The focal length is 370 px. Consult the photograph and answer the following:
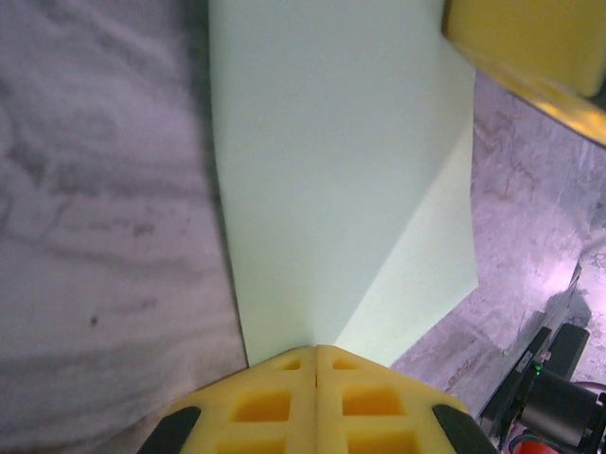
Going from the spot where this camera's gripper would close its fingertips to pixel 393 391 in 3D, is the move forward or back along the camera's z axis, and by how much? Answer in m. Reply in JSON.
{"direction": "back", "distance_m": 0.024}

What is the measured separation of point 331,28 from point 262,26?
1.7 centimetres

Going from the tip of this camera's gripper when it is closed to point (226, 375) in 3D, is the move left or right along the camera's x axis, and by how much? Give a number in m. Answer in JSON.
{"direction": "left", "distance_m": 0.018}

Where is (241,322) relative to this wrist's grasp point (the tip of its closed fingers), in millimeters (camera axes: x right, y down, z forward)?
(-14, -16, -20)

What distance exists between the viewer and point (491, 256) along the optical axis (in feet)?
0.626

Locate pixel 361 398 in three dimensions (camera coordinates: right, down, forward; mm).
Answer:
(10, 33, 71)

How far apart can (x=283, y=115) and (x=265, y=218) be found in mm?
19

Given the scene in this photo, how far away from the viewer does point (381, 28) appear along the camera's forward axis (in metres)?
0.080

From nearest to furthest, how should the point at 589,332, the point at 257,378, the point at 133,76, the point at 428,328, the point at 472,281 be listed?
the point at 133,76 → the point at 257,378 → the point at 428,328 → the point at 472,281 → the point at 589,332

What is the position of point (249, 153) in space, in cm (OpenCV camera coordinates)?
(-1.0, -1.3, 6.4)

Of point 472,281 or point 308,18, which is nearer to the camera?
point 308,18

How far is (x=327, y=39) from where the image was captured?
0.070 m

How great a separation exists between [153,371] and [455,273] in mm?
131

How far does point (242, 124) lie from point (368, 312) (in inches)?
2.81

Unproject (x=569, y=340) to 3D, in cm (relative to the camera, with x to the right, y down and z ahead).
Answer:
(38.1, 16.5, 53.4)

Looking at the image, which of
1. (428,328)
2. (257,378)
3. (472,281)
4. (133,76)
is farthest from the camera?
(472,281)

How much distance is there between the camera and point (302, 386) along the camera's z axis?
7.0 centimetres

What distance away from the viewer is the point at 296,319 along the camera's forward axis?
8.6cm

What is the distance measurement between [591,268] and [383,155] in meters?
0.664

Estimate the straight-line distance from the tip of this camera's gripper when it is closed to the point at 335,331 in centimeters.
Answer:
1.2

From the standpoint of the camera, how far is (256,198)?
0.222ft

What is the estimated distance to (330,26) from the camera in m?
0.070

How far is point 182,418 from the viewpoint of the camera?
0.198 feet

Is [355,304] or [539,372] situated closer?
[355,304]

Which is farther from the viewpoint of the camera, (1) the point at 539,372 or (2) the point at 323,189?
(1) the point at 539,372

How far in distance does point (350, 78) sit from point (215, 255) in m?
0.046

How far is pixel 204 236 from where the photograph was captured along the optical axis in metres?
0.062
